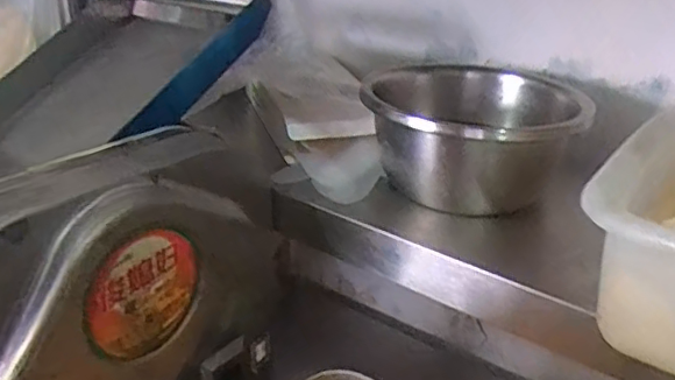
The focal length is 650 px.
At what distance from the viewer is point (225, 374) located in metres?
0.589

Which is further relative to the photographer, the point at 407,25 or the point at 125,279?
the point at 407,25

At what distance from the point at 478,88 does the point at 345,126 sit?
133 mm

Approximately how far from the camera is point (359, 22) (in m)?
0.808

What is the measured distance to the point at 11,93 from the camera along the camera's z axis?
0.602 m

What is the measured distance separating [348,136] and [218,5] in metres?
0.179

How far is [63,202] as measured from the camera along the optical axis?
0.403m

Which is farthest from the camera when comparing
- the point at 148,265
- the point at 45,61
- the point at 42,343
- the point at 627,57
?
the point at 627,57

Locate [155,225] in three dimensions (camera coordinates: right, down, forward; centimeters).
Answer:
(-12.4, 2.4, 44.4)

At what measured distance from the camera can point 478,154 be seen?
1.728 ft

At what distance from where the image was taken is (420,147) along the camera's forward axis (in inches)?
21.29

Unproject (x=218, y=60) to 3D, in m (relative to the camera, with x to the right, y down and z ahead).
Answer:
(-0.105, -0.114, 0.575)

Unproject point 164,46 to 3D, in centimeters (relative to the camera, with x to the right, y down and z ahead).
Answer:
(-17.2, -14.3, 65.0)

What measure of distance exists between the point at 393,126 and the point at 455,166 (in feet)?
0.196

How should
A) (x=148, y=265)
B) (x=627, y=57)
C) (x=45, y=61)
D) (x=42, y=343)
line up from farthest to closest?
(x=627, y=57)
(x=45, y=61)
(x=148, y=265)
(x=42, y=343)

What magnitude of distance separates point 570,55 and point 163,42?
0.418 meters

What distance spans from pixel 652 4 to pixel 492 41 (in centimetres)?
15.9

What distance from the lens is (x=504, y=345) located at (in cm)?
82.9

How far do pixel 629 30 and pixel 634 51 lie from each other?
0.095 feet

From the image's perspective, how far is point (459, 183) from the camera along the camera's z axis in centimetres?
54.4

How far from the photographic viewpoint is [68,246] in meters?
0.403

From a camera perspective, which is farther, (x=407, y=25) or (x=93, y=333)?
(x=407, y=25)

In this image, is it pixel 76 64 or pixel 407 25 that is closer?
pixel 76 64
